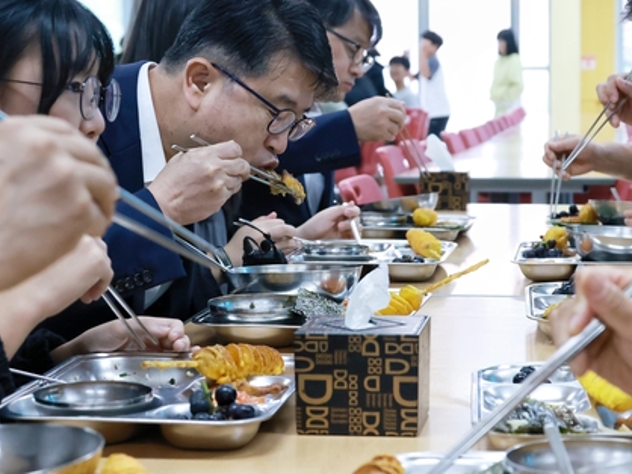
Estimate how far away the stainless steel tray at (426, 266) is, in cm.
264.6
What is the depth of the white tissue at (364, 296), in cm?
148.8
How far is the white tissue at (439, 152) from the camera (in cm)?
414.5
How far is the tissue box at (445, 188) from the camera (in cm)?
403.1
